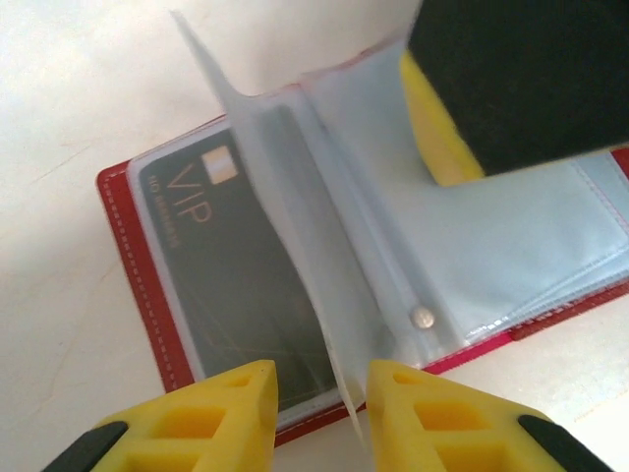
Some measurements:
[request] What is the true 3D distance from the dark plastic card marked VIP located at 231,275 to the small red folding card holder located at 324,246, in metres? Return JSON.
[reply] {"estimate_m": 0.03}
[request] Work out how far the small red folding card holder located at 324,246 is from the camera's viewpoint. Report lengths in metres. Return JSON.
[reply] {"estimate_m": 0.12}
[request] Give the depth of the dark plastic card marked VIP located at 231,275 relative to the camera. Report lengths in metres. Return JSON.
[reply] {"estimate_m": 0.13}
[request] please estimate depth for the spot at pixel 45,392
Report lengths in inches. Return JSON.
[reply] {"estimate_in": 5}
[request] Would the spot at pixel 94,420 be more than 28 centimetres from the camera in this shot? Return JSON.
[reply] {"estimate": false}
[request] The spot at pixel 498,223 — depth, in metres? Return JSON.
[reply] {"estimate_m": 0.12}
